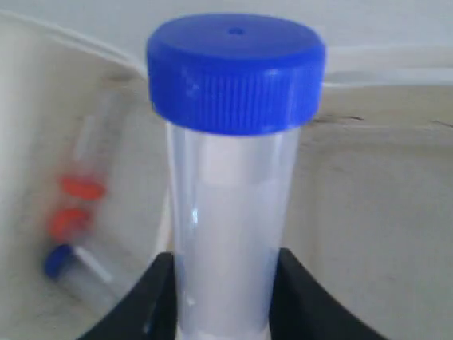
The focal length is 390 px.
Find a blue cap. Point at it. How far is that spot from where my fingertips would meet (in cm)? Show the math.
Where the fingertips would meet: at (220, 278), depth ≈ 12.0 cm
Blue cap: at (61, 255), depth ≈ 37.1 cm
Forward = object depth - fingertip depth = 37.1 - 12.0 = 25.1 cm
Right of the fingertips ≈ -15.1 cm
Down from the fingertips ≈ 4.4 cm
Straight-line distance = √(forward² + right² + down²) = √(25.1² + (-15.1)² + 4.4²) = 29.6 cm
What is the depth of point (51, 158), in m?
0.341
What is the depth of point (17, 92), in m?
0.286
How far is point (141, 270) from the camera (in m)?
0.362
